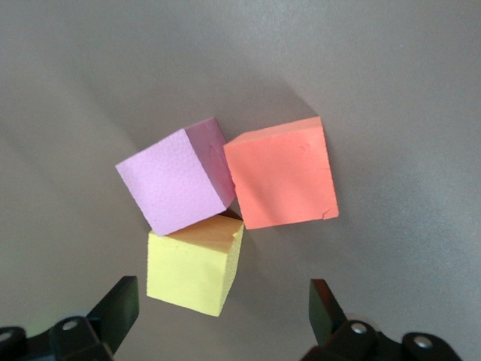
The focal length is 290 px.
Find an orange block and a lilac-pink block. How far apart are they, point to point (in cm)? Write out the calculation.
Orange block: at (278, 165), depth: about 18.2 cm
Lilac-pink block: at (177, 180), depth: about 19.6 cm
Difference across the image: about 6.7 cm
Depth difference = 19.6 - 18.2 = 1.4 cm
Straight-line distance = sqrt(difference across the image^2 + depth difference^2) = sqrt(6.7^2 + 1.4^2) = 6.8 cm
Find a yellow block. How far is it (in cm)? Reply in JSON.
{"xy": [192, 261], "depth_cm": 21.9}
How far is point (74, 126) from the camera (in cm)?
27.2
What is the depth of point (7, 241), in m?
0.34
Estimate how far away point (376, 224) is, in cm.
24.0
